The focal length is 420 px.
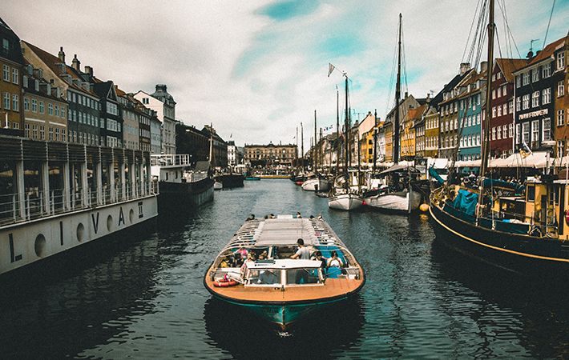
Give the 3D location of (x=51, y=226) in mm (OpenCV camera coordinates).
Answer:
(-12677, 2509, 23031)

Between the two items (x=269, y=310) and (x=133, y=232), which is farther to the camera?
(x=133, y=232)

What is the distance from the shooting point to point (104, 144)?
73375 mm

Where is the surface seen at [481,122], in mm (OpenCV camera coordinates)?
(33811, -9985, 72688)

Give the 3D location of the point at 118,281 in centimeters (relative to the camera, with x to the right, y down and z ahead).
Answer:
(-870, 530, 2212)

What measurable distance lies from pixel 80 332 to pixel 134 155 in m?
26.6

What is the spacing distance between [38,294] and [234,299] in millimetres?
10698

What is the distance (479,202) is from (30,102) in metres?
49.3

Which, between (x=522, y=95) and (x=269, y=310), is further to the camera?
(x=522, y=95)

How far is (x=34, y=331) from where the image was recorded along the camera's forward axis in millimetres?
15180

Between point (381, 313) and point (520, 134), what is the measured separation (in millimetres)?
49696

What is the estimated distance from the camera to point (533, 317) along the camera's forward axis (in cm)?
1669

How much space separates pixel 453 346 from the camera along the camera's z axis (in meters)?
14.4

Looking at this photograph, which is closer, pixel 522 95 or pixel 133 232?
pixel 133 232

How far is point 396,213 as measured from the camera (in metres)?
51.1

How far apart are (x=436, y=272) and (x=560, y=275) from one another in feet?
21.4

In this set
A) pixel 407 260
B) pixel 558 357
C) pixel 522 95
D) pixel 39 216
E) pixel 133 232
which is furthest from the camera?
pixel 522 95

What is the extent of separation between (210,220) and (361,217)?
1753cm

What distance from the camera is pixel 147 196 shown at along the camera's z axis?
42000 mm

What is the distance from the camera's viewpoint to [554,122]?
4966 centimetres

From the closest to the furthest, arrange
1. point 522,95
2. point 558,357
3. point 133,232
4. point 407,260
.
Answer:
point 558,357
point 407,260
point 133,232
point 522,95

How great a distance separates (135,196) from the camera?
38.6m

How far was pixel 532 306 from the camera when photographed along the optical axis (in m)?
17.7
